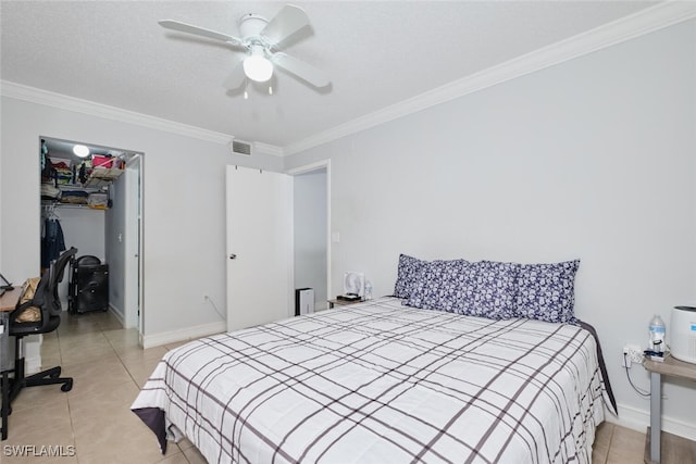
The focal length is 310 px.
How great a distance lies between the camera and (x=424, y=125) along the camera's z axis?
287 cm

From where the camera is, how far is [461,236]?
2.59m

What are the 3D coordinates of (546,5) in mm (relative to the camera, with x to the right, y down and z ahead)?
(1124, -1281, 1729)

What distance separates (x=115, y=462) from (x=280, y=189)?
323 cm

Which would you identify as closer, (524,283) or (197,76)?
(524,283)

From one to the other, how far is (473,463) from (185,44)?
2623 millimetres

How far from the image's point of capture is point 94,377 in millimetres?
2658

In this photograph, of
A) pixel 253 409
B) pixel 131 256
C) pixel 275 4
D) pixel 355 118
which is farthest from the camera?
pixel 131 256

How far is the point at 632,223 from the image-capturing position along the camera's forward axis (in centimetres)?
184

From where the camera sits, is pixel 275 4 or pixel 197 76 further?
pixel 197 76

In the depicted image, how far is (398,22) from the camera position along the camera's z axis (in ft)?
6.09

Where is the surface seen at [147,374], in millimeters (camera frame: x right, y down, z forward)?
(-1800, 1278, 2738)

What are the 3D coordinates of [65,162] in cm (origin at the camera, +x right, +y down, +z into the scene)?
(-433, -107, 468)

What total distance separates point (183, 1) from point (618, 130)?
266 centimetres

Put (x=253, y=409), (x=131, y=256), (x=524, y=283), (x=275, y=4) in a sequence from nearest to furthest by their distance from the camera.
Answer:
(x=253, y=409)
(x=275, y=4)
(x=524, y=283)
(x=131, y=256)

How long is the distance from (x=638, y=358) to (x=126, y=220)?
534 centimetres

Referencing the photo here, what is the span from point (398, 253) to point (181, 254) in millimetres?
2537

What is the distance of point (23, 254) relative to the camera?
2660 millimetres

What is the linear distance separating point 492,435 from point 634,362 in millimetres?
1686

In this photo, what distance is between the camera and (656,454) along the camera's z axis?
1516 millimetres

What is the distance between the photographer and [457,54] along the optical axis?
2197mm

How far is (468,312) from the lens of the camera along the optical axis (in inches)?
84.7

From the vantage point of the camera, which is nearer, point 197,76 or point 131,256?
point 197,76
